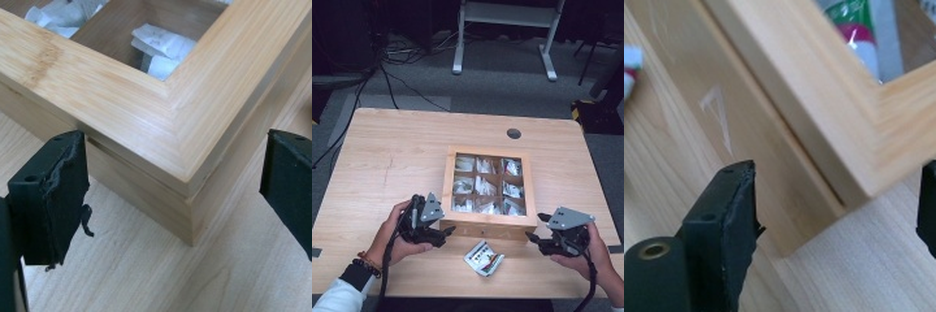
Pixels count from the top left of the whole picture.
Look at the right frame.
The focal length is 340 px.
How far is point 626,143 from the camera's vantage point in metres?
0.163

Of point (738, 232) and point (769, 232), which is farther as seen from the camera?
point (769, 232)

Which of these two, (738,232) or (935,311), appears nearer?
(738,232)

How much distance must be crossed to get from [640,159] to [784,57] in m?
0.103

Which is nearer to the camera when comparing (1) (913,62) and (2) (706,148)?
(1) (913,62)

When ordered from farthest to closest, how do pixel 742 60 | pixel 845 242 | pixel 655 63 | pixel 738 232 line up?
pixel 655 63 > pixel 845 242 > pixel 742 60 > pixel 738 232

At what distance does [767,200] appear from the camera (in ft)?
0.442

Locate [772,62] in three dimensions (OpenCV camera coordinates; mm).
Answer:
(-2, -24, 86)

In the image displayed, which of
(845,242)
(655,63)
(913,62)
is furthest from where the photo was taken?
(655,63)

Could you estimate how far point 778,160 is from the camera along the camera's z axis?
0.103 m

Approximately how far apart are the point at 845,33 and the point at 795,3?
47mm

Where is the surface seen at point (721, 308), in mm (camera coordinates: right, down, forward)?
(-12, 32, 71)

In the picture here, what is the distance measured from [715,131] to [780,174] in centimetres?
6.2

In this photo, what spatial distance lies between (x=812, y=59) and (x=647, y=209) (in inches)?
4.13

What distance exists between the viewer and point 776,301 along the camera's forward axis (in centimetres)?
14.6

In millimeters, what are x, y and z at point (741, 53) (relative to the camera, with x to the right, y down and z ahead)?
(-11, -30, 100)

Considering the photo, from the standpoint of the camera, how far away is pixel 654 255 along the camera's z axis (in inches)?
2.57

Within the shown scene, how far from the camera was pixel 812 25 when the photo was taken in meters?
0.093

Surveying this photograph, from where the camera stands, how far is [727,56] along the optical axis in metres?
0.105

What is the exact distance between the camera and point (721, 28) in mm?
104

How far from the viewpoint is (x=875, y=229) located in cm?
16.9

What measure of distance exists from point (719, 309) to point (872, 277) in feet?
0.356
